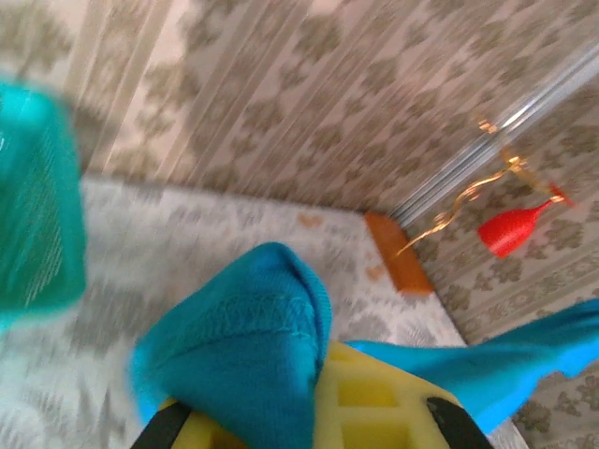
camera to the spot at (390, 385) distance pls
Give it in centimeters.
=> Looks like 6.8 centimeters.
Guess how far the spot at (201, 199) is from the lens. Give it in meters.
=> About 0.585 meters.
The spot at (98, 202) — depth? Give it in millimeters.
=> Maybe 464 millimeters.
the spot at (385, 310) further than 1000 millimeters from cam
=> no
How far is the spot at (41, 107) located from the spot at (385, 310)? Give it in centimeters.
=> Around 61.8 centimeters.
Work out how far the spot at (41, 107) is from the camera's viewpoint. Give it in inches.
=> The depth is 14.6 inches.
